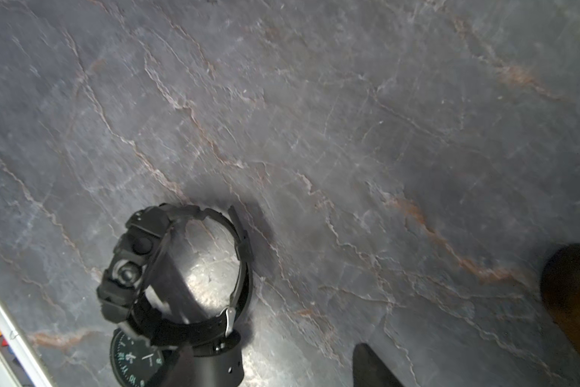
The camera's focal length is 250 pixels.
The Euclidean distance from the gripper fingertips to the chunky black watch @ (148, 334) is 7 centimeters.
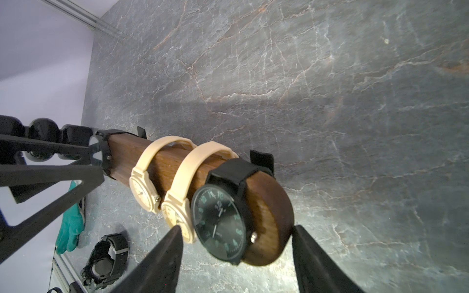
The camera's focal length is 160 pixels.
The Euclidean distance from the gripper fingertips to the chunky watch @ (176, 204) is 4 centimeters.
